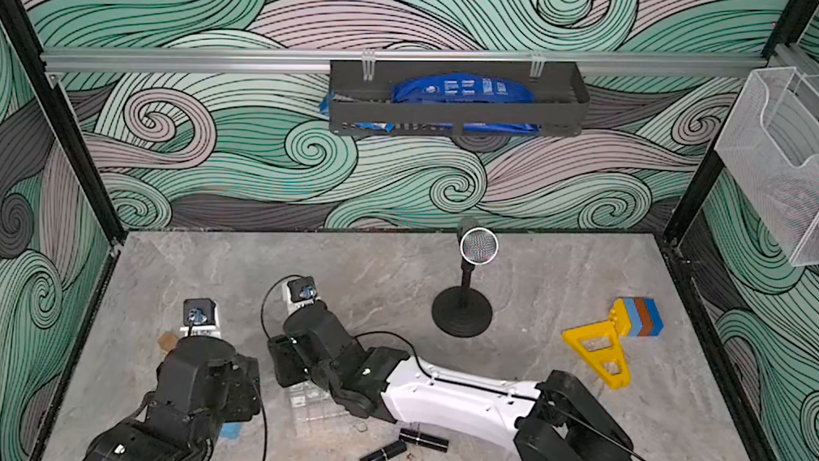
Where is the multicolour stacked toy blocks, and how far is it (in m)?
(644, 317), 1.061 m
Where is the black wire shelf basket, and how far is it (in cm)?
(369, 98), 94.6 cm
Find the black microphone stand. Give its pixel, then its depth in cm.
(462, 311), 109.2 cm
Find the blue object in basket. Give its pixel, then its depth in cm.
(435, 89), 94.4 cm
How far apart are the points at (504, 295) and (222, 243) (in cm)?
58.4
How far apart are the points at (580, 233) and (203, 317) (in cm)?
89.0
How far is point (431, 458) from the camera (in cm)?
91.7
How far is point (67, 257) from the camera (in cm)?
109.8
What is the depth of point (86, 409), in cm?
97.3
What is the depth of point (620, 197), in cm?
122.7
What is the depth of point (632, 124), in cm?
109.0
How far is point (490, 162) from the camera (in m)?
1.164
